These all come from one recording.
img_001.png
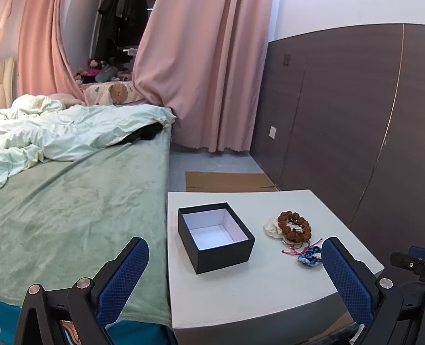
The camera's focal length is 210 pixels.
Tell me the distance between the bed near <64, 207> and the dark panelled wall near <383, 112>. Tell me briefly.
Around 112.4 centimetres.
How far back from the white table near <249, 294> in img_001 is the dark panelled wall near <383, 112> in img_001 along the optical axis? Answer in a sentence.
I'd say 31.9 centimetres.
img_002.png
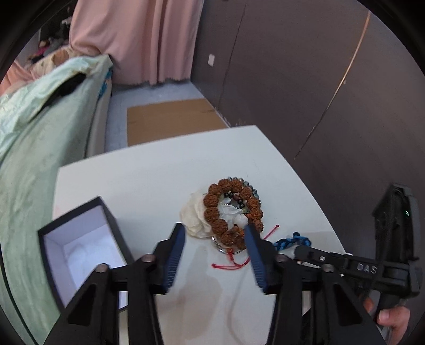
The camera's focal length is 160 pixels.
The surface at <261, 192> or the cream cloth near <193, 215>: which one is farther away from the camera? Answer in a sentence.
The more distant is the surface at <261, 192>.
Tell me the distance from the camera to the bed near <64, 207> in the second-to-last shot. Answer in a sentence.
Its depth is about 41.2 centimetres.
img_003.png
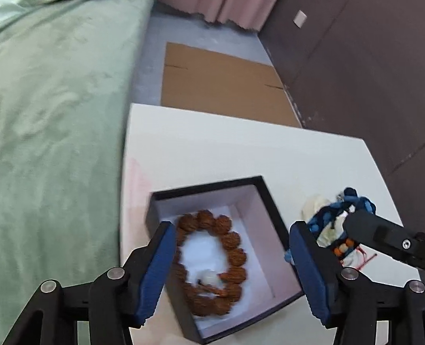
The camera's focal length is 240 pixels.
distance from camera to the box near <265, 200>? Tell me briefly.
Somewhere near 21.5 centimetres.
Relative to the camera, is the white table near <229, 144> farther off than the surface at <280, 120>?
nope
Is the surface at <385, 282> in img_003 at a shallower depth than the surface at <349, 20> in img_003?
yep
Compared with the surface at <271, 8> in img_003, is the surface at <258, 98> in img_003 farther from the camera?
nope
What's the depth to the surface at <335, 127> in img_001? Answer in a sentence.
I'd say 91.3 centimetres.
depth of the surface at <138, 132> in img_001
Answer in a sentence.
I'd say 87.5 centimetres.
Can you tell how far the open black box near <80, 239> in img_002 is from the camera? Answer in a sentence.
Its depth is about 15.3 centimetres.
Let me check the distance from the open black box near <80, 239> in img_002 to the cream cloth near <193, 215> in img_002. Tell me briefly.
Roughly 16.3 centimetres in a straight line.
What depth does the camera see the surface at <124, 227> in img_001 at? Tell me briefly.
About 39.6 centimetres.
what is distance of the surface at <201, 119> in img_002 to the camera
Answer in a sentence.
The camera is 110.2 centimetres from the surface at <201, 119> in img_002.
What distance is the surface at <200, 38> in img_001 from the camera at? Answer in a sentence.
I'd estimate 148.1 centimetres.
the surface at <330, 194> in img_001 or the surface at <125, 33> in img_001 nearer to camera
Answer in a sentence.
The surface at <330, 194> in img_001 is the nearer one.
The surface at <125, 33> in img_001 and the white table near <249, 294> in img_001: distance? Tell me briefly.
Straight line: 257.5 centimetres.
